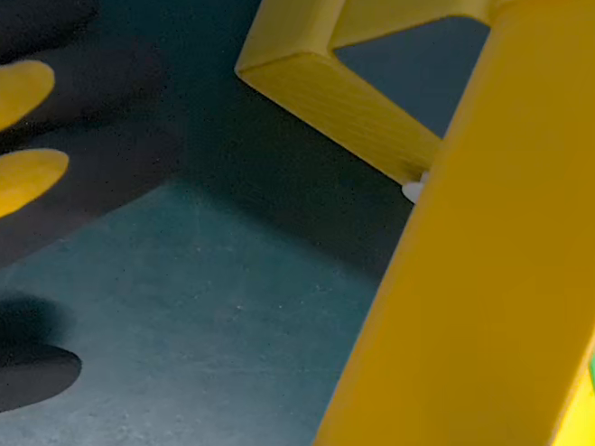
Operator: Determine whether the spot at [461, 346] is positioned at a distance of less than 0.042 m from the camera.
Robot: no
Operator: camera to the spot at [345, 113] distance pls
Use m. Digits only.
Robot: 0.241
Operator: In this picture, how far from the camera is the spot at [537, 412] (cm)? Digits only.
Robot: 8.1
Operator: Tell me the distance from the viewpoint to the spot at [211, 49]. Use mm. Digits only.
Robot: 263
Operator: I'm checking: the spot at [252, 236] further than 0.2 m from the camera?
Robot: yes
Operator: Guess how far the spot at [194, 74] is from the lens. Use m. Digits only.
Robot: 0.261
